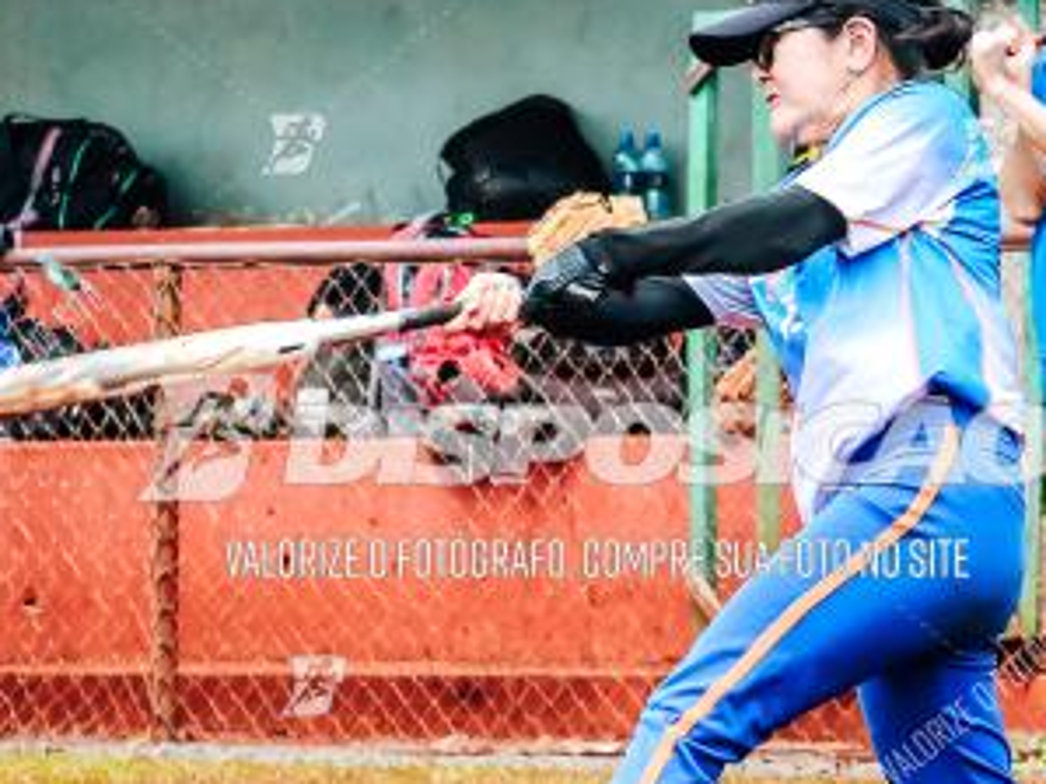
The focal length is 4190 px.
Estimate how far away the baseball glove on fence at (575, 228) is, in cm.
1318.0
